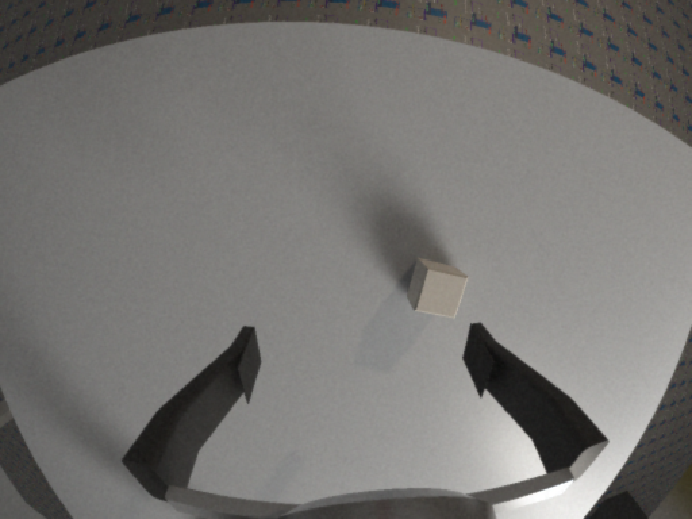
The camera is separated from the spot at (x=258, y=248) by 0.222 m.
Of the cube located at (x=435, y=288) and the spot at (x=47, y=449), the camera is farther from the spot at (x=47, y=449).
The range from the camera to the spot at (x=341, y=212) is 0.217 m.
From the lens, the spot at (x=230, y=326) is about 0.236 m away.
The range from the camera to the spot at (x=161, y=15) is 0.922 m.
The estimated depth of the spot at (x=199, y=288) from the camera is 0.229 m.
